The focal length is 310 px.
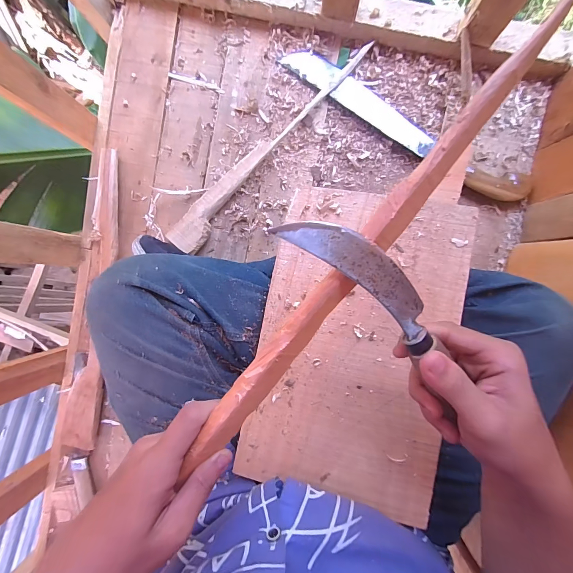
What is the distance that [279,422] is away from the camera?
339 mm

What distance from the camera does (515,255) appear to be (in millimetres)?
490

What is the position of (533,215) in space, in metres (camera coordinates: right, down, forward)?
(0.375, -0.107, 0.476)

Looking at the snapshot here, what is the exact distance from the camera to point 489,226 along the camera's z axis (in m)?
0.508

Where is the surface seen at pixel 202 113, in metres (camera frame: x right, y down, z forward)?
(-0.139, -0.285, 0.516)

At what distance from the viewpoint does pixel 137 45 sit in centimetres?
50.5

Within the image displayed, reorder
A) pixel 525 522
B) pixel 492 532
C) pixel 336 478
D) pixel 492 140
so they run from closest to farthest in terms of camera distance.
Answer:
pixel 525 522
pixel 492 532
pixel 336 478
pixel 492 140

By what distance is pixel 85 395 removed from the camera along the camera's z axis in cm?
53.3

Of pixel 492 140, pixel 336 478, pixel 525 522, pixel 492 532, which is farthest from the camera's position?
pixel 492 140

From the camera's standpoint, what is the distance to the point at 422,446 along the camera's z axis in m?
0.315

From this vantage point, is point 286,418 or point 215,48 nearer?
point 286,418

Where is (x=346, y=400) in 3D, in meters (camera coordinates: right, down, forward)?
(0.063, 0.121, 0.331)

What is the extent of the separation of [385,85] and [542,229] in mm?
323

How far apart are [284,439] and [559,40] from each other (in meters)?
0.670

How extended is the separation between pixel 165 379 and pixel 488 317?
34.9 cm

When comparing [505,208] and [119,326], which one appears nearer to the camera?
[119,326]

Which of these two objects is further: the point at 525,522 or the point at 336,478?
the point at 336,478

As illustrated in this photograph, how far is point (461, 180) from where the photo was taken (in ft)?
1.546

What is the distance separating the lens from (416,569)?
0.935 feet

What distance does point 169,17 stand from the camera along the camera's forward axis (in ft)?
1.636

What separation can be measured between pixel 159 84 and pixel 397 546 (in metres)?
0.683

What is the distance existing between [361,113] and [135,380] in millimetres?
497

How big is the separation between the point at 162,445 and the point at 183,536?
6.0 centimetres
